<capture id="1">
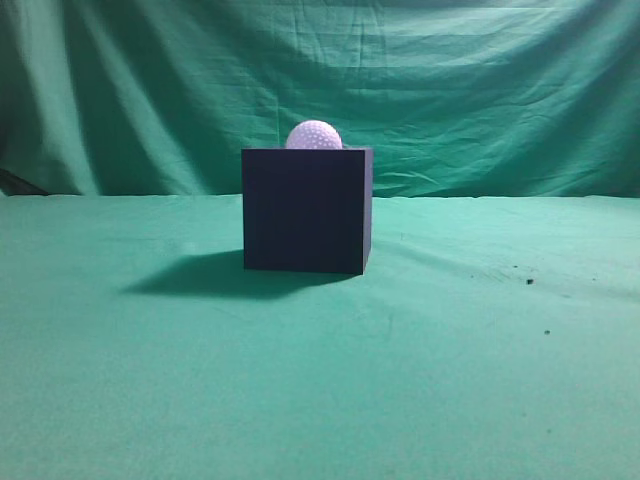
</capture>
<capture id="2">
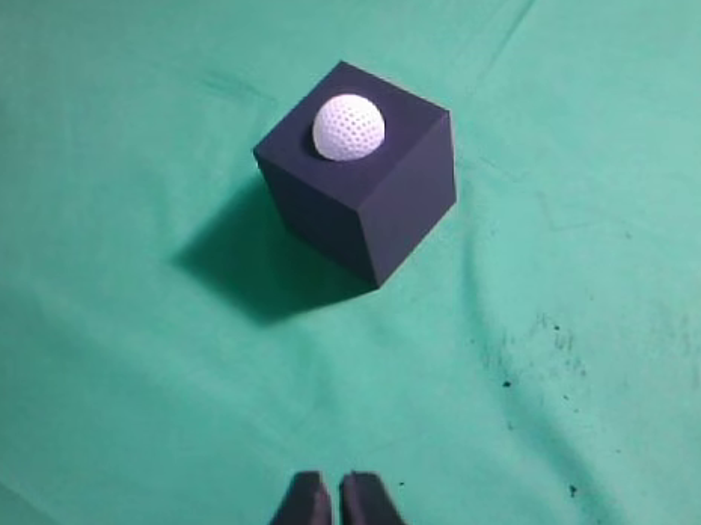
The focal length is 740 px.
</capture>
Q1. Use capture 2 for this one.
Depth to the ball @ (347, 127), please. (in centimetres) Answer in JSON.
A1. {"answer_cm": 39.1}

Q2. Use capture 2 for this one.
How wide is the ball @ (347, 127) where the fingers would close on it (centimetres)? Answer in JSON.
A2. {"answer_cm": 3.9}

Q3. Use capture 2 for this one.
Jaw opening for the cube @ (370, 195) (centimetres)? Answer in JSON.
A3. {"answer_cm": 11.3}

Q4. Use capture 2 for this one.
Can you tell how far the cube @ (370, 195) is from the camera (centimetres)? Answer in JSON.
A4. {"answer_cm": 38.2}

